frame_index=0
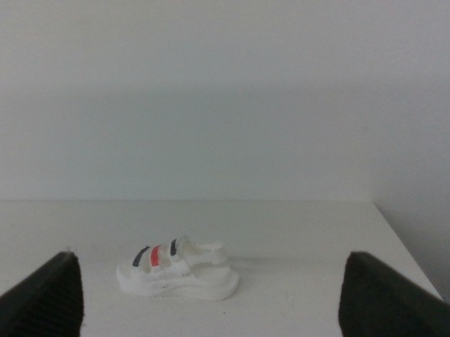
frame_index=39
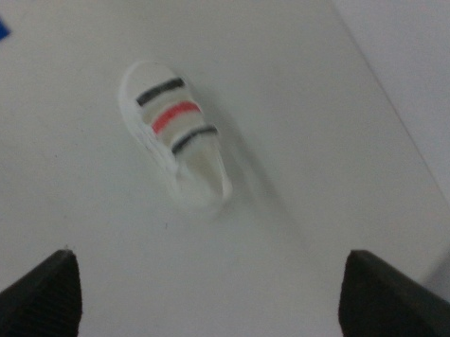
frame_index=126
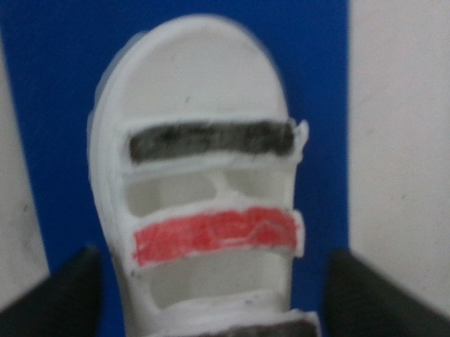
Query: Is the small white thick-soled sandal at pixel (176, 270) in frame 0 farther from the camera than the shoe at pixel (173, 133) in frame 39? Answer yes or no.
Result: Yes
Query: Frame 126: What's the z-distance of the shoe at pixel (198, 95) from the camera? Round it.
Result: 0.12m
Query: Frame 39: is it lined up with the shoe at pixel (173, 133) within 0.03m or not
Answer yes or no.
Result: Yes
